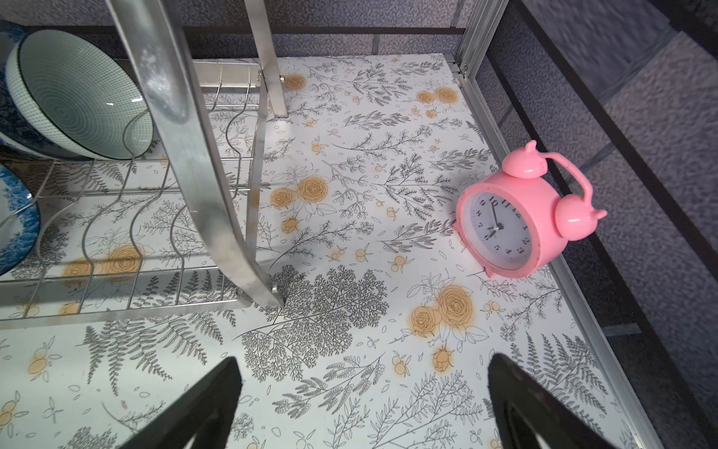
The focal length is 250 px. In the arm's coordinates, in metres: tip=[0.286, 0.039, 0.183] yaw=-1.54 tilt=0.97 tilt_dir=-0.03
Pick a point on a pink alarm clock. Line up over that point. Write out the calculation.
Pink alarm clock: pixel (512, 229)
Going straight down, the gripper lands at: (348, 372)
Gap right in the picture ≈ 0.164 m
Gap up in the picture ≈ 0.123 m
Picture right, in the arm's axes = (cos(yaw), sin(yaw)) = (cos(-1.54), sin(-1.54)) = (0.031, -1.000)
Picture up, in the arm's axes = (-sin(yaw), cos(yaw)) = (1.000, 0.031)
Move = gap right × picture right + gap up × picture up = 0.164 × (0.031, -1.000) + 0.123 × (1.000, 0.031) = (0.128, -0.160) m
New position = tip + move = (0.286, 0.039) + (0.128, -0.160) = (0.414, -0.121) m
Length of the move = √(0.128² + (-0.160)²) = 0.205 m
Lined up before moving (within 0.02 m)? 0.205 ≥ 0.02, so no
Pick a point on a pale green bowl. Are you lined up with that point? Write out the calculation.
Pale green bowl: pixel (77, 97)
Going straight down, the gripper lands at: (348, 372)
Gap right in the picture ≈ -0.300 m
Gap up in the picture ≈ 0.238 m
Picture right, in the arm's axes = (cos(yaw), sin(yaw)) = (cos(-1.54), sin(-1.54)) = (0.031, -1.000)
Picture up, in the arm's axes = (-sin(yaw), cos(yaw)) = (1.000, 0.031)
Move = gap right × picture right + gap up × picture up = -0.300 × (0.031, -1.000) + 0.238 × (1.000, 0.031) = (0.229, 0.307) m
New position = tip + move = (0.286, 0.039) + (0.229, 0.307) = (0.515, 0.346) m
Length of the move = √(0.229² + 0.307²) = 0.383 m
Lined up (within 0.02 m)? 0.383 ≥ 0.02, so no
